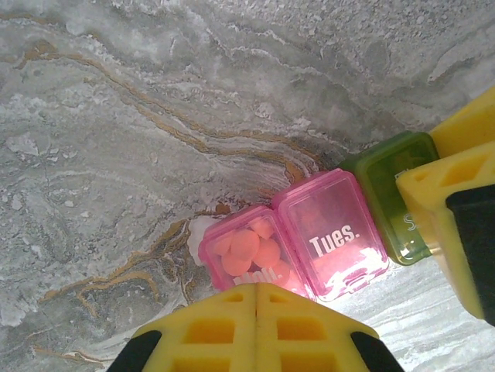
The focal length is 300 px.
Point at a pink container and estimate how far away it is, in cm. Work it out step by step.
Pixel: (323, 215)
Endpoints: (308, 179), (358, 289)
Span in the image = sqrt((358 - 308)^2 + (289 - 179)^2) = 121 px
Physical span ≈ 4.2 cm
Distance = focal length * physical span / span in the image = 300 * 4.2 / 121 = 10.4 cm
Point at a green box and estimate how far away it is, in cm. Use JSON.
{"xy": [377, 167], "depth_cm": 10.0}
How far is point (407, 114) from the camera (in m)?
0.124
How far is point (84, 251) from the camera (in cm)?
11.4
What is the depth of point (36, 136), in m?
0.109
